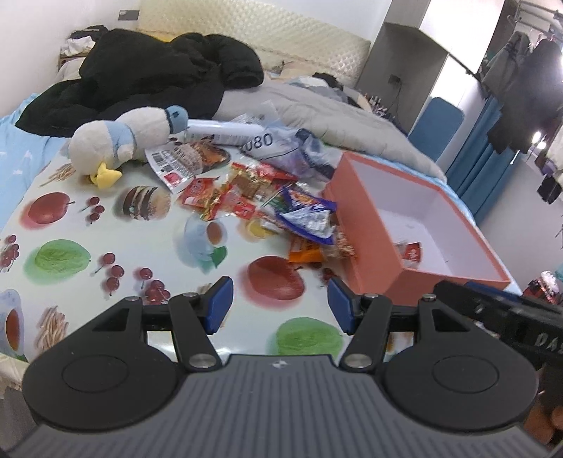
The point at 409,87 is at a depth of 1.86 m.
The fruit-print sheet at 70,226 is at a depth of 0.31 m.
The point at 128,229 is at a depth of 0.36 m.
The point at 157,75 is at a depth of 0.57 m.
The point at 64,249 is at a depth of 0.28 m.
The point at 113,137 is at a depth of 0.37 m.
